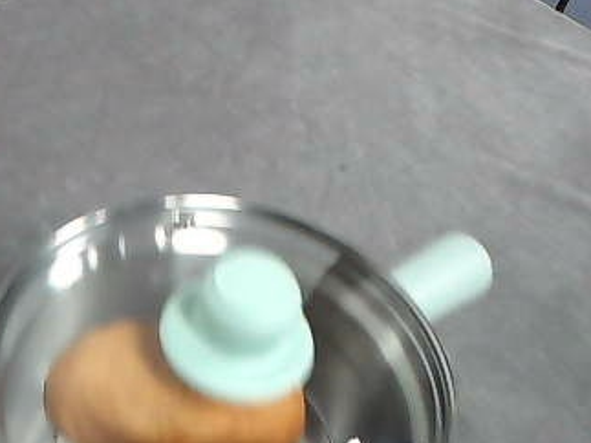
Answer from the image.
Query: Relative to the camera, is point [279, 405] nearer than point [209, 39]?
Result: Yep
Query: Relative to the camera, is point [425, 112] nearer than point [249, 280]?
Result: Nope
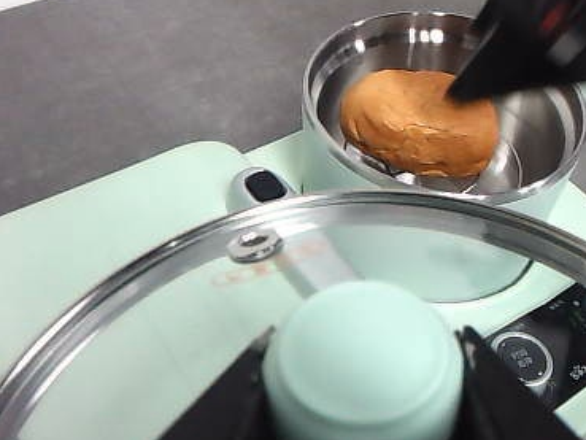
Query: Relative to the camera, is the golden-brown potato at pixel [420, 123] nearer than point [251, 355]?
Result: Nope
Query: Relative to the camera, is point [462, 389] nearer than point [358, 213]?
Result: Yep
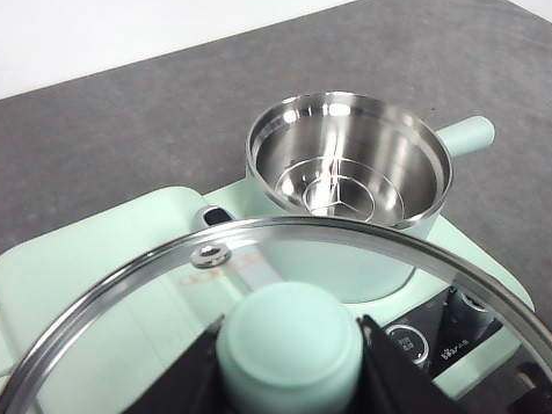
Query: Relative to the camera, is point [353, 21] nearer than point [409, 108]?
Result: Nope
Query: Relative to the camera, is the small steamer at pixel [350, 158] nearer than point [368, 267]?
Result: Nope
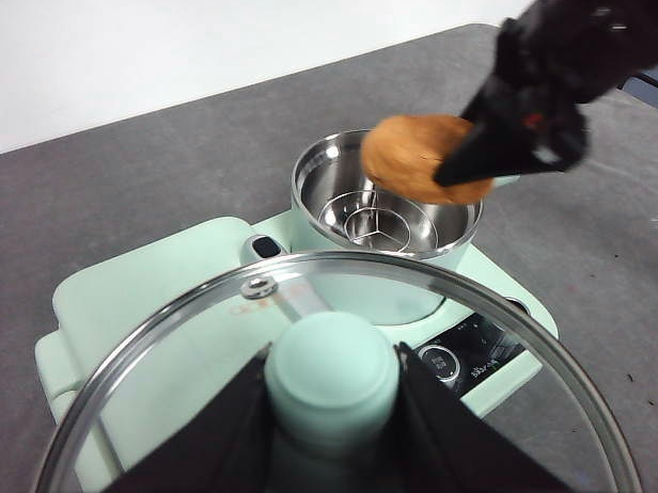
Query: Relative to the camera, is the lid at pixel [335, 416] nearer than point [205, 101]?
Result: Yep
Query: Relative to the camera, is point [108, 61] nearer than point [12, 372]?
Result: Nope
